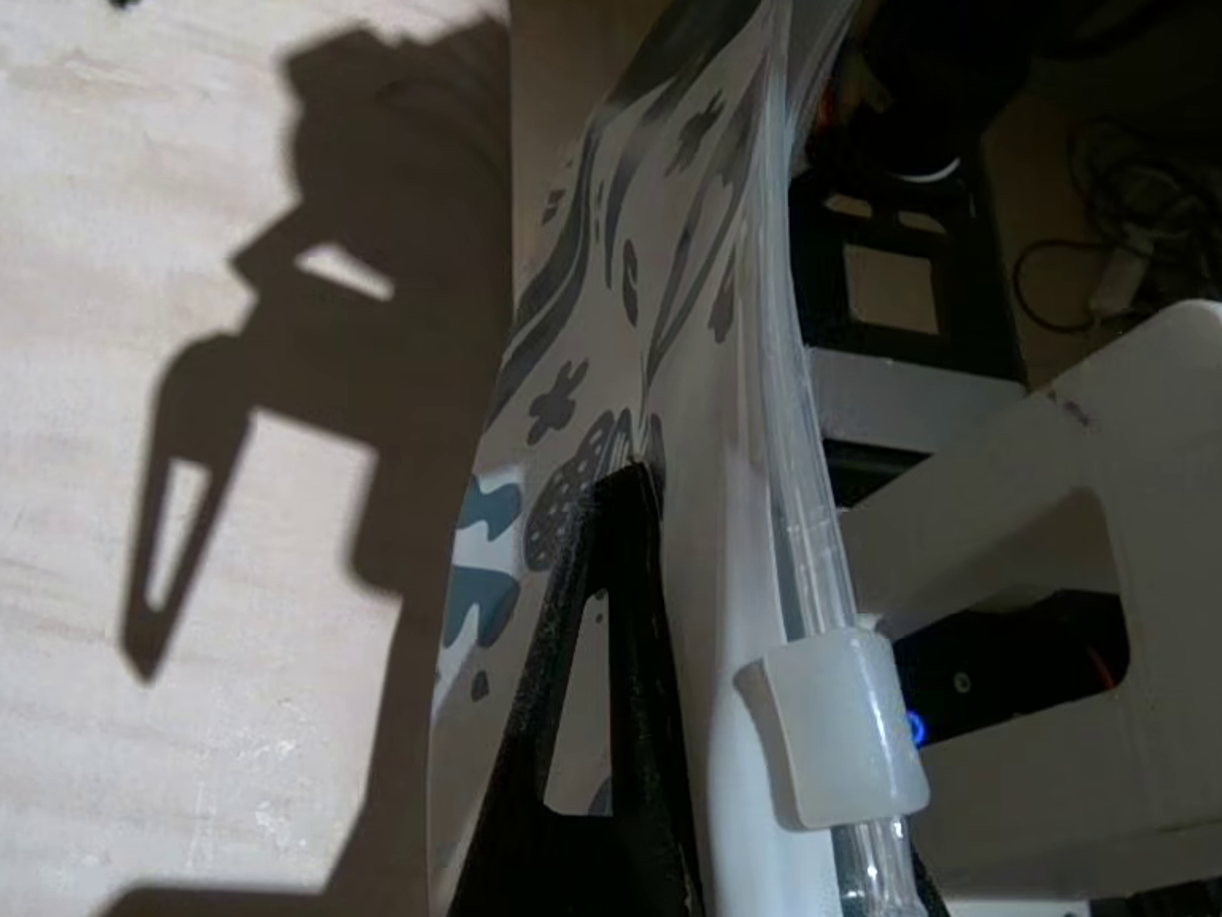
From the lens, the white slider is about 7cm away.
